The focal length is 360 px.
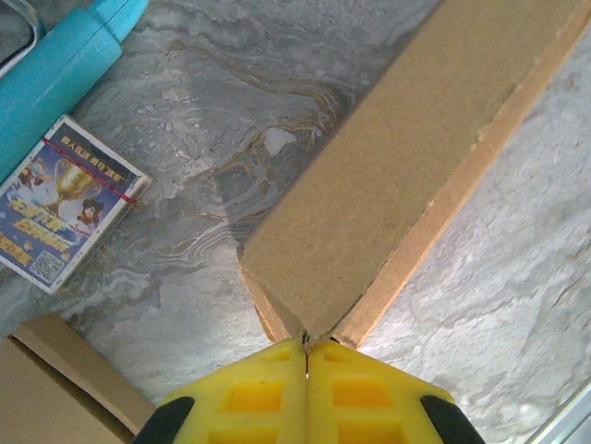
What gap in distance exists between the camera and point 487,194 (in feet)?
0.893

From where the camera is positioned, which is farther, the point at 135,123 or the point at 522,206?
the point at 522,206

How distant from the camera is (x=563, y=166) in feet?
0.929

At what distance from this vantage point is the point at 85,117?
0.753 feet

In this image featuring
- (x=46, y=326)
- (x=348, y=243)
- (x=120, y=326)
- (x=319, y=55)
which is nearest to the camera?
(x=348, y=243)

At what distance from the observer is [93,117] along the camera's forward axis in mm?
230

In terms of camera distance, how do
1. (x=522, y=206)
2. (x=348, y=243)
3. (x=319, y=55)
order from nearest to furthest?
(x=348, y=243)
(x=319, y=55)
(x=522, y=206)

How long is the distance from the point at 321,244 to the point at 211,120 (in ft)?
0.558

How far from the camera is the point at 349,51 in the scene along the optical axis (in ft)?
0.846

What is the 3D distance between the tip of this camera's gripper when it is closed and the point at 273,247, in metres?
0.032

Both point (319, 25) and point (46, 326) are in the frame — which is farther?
point (319, 25)

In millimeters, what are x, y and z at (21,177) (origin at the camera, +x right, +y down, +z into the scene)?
(-160, -26, 206)

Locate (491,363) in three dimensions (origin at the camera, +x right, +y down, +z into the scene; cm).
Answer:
(14.4, 10.5, 27.0)

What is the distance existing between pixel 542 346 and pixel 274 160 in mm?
248

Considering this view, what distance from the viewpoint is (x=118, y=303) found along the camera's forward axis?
23.0cm

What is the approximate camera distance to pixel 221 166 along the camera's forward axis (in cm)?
24.2

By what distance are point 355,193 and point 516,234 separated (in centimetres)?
22.4

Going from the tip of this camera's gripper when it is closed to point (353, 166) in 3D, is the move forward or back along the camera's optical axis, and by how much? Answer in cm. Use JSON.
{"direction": "forward", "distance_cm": 2.0}

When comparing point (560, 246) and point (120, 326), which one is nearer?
point (120, 326)

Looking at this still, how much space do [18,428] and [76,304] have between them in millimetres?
69

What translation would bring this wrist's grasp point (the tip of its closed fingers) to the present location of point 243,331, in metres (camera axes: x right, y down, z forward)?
(-0.039, 0.038, 0.149)

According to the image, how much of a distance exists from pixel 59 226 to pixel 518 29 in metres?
0.237

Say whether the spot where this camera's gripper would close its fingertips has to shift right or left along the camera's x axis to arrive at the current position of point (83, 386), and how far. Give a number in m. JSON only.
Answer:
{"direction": "left", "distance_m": 0.114}

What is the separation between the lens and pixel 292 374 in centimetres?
7.0

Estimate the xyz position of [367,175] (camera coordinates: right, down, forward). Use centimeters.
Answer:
(2.1, -1.4, 11.1)

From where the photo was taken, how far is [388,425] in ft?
0.187

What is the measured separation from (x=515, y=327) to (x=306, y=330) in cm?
24.8
